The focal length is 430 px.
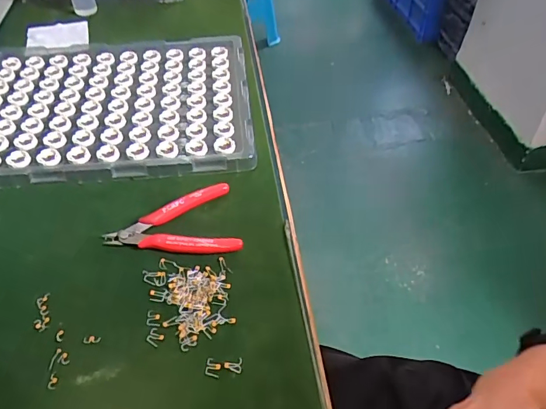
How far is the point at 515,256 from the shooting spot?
1.458 meters

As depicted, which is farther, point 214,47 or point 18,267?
point 214,47

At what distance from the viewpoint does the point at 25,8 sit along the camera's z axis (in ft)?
2.312

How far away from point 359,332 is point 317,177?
536 millimetres

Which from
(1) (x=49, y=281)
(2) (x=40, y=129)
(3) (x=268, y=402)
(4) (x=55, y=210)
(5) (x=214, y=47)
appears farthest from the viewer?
(5) (x=214, y=47)

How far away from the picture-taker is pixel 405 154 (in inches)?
59.91

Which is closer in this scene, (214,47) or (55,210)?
(55,210)

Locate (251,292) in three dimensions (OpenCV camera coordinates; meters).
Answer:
(-0.019, 0.074, 0.367)

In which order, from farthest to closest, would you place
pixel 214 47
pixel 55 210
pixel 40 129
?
pixel 214 47, pixel 40 129, pixel 55 210

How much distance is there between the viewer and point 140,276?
1.234ft

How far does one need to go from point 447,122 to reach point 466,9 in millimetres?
512

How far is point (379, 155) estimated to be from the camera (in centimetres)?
151.3

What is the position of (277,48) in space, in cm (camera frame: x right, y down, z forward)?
(1.7, -72.8, 201.8)

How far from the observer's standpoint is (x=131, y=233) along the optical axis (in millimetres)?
397

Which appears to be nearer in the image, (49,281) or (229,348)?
(229,348)

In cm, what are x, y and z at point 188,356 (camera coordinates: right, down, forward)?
(-6.4, 11.6, 33.1)

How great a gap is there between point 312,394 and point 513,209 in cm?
137.2

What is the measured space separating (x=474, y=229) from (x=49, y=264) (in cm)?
137.1

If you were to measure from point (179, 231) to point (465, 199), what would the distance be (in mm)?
1283

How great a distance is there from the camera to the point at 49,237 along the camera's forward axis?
0.404m

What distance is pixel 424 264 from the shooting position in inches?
49.60

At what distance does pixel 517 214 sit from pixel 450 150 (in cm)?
29.7

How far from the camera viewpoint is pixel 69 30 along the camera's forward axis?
642 millimetres
